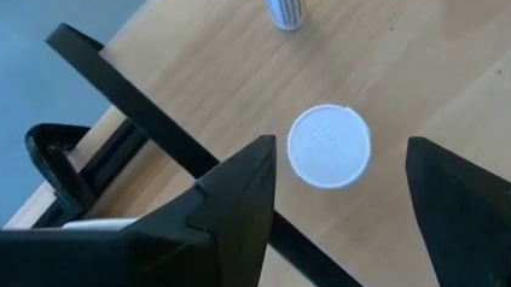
Could you tell me whether the white cap near x=327, y=146 would fit into a gap 14 mm wide? Write 1 for yes and 0 for no.
Answer: 0
